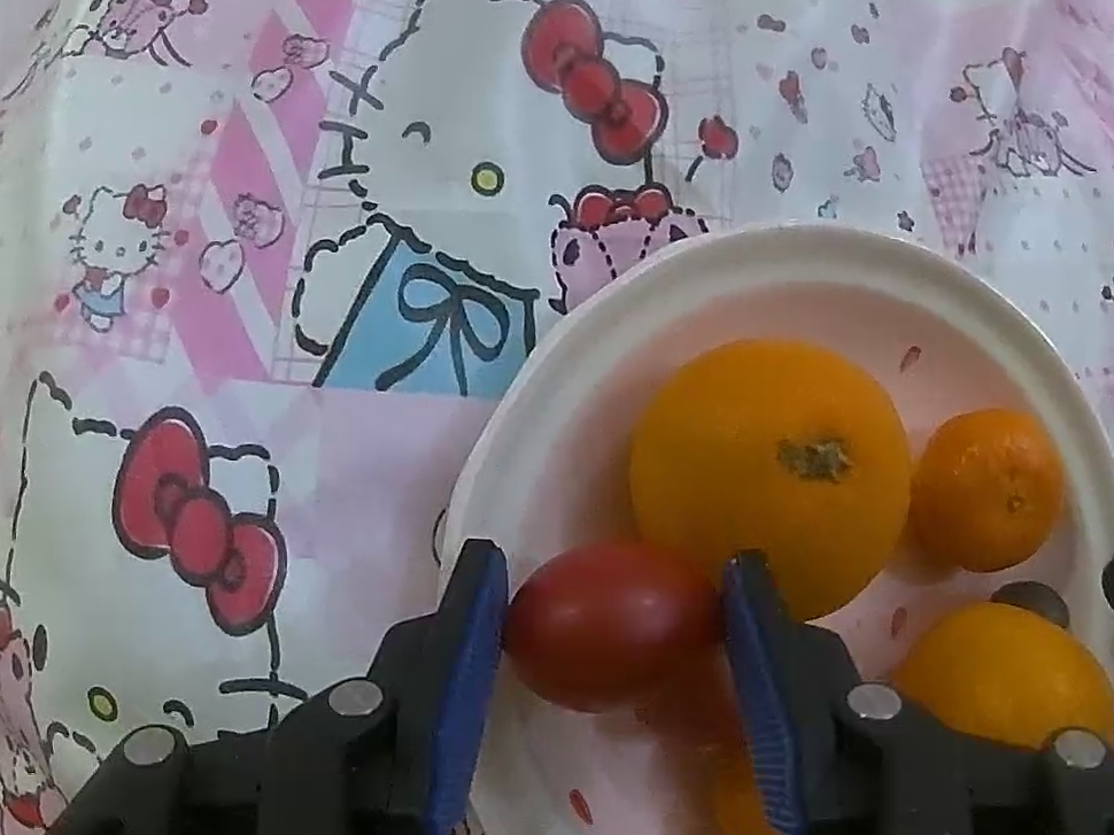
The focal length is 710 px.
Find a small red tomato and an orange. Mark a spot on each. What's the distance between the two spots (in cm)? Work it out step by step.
Small red tomato: at (609, 617), depth ~ 11.8 cm
Orange: at (775, 446), depth ~ 12.8 cm
Difference across the image ~ 4.2 cm
Depth difference = 12.8 - 11.8 = 1.0 cm
Distance = sqrt(difference across the image**2 + depth difference**2) = sqrt(4.2**2 + 1.0**2) = 4.3 cm
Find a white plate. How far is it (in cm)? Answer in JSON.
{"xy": [583, 804], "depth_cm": 13.8}
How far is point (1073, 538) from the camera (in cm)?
17.8
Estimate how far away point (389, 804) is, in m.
0.065
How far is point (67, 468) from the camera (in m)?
0.116
